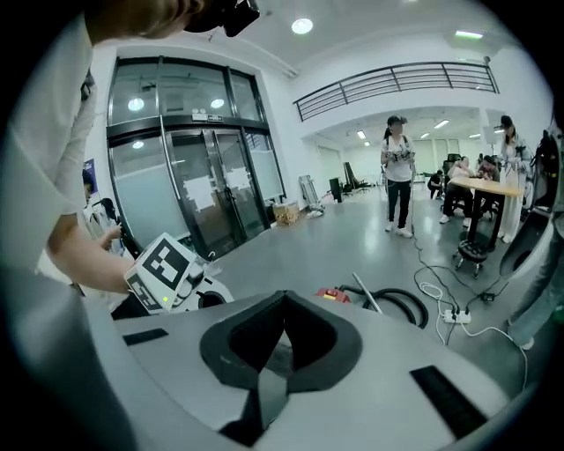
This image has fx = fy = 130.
distance from the surface at (x=308, y=130) to the surface at (x=318, y=195) (m):
2.2
range the surface at (x=247, y=142) to the surface at (x=293, y=222) (m):
2.2
the surface at (x=293, y=222) distance to camera (m):
3.3
further back: the surface at (x=318, y=195) or the surface at (x=308, y=130):
surface at (x=318, y=195)
the surface at (x=366, y=128) distance from viewpoint (m):
3.6
additional distance the surface at (x=316, y=154) beyond the surface at (x=174, y=171) (m):
2.9
